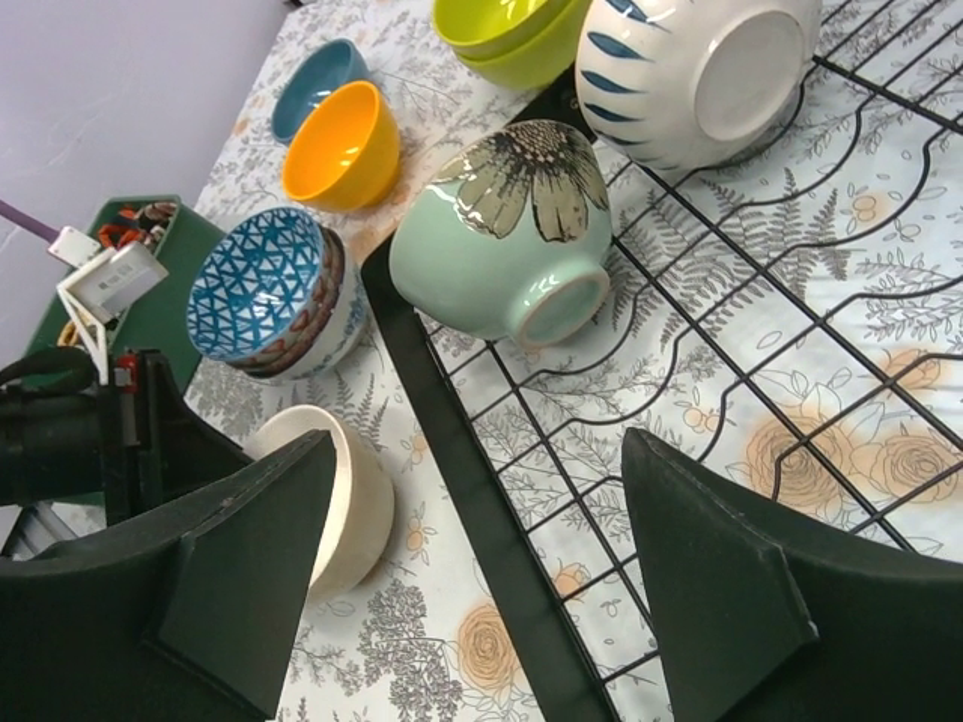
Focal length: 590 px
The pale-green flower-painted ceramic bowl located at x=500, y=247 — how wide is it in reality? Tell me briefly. 3.9 in, roughly.
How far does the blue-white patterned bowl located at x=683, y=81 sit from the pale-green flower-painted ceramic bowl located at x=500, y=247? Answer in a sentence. They're about 4.0 in apart.
